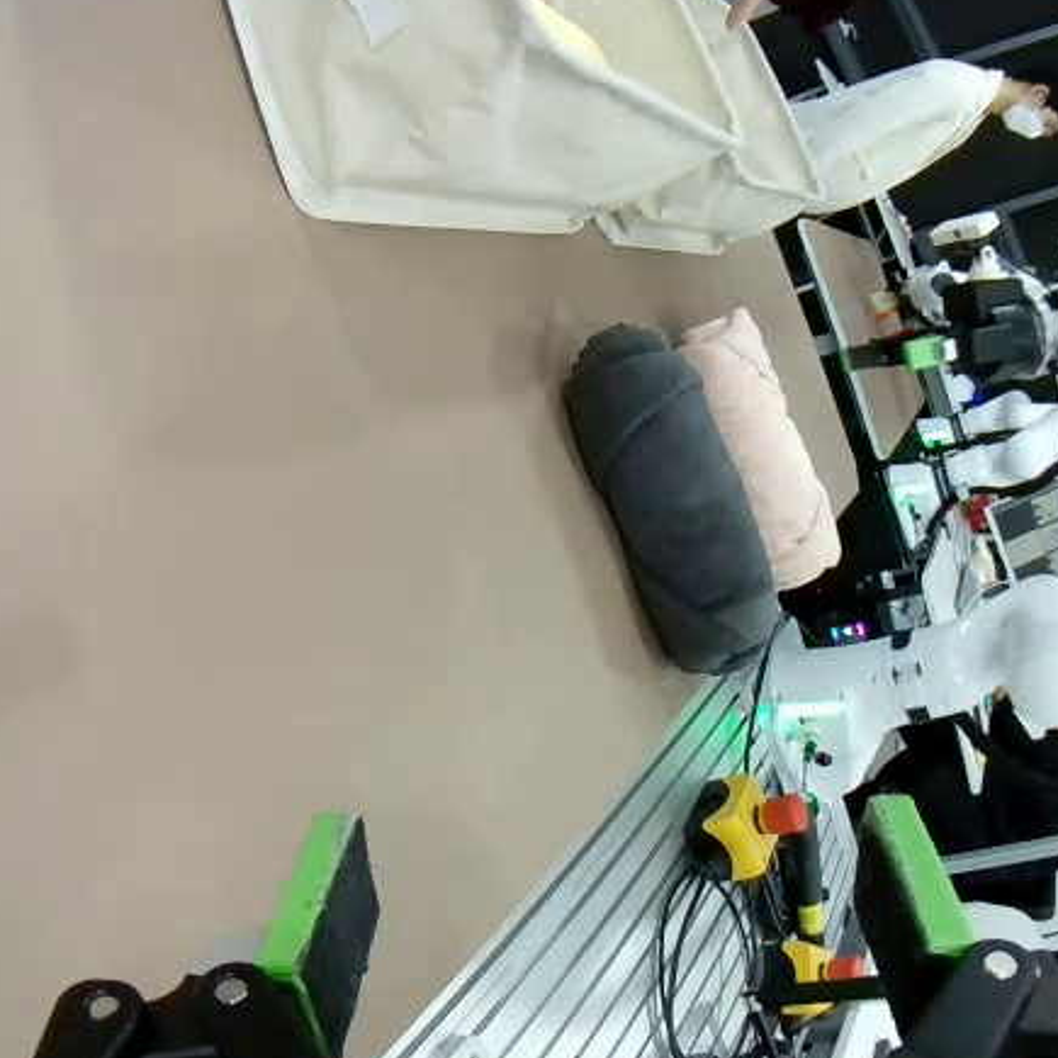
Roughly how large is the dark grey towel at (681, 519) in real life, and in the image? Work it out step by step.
Actual span: about 21.4 cm
Edges: (603, 331), (742, 665)
Span in the image = sqrt((742 - 603)^2 + (665 - 331)^2) = 362 px
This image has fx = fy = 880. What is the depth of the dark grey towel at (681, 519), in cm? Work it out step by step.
Depth = focal length * actual span / span in the image = 880 * 21.4 / 362 = 52.0 cm
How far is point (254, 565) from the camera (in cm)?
29.3
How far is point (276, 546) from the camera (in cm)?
30.4
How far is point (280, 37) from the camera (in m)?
0.327
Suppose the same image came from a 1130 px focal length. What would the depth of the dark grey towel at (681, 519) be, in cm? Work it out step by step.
Depth = focal length * actual span / span in the image = 1130 * 21.4 / 362 = 66.8 cm
